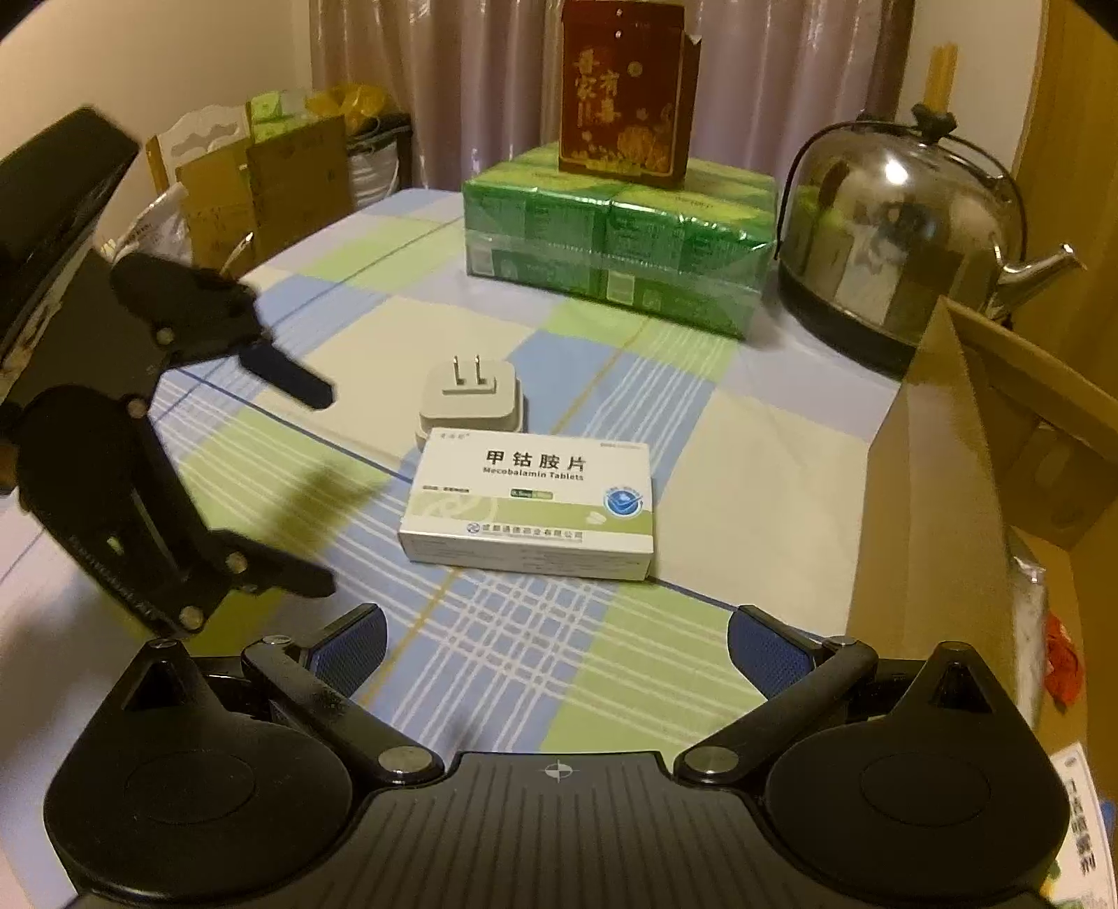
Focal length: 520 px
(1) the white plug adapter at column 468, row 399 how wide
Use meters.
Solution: Roughly 0.058 meters
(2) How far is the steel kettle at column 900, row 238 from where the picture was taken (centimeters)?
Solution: Roughly 33.2 centimeters
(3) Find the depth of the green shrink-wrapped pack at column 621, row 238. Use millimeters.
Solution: Roughly 379 millimeters
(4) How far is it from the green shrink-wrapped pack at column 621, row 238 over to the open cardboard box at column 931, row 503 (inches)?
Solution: Roughly 12.0 inches
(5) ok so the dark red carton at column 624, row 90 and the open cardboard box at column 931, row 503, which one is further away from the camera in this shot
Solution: The dark red carton
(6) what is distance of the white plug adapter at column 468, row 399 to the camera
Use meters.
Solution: Roughly 0.297 meters
